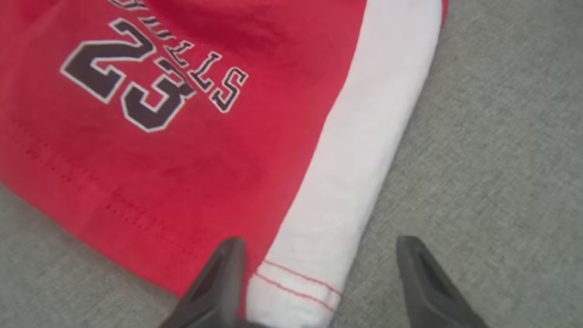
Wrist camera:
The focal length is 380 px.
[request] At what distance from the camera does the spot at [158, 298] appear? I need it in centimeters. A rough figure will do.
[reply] Estimated at 11 centimeters.
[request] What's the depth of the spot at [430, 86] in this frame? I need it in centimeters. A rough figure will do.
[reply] Estimated at 16 centimeters.
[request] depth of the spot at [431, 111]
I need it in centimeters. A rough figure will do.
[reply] Close to 15 centimeters.
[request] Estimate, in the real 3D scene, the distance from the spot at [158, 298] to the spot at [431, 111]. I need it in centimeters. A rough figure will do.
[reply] They're about 12 centimeters apart.
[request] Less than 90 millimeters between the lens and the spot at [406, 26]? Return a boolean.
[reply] False
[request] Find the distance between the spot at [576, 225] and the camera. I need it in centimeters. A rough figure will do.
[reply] The camera is 12 centimeters from the spot at [576, 225].
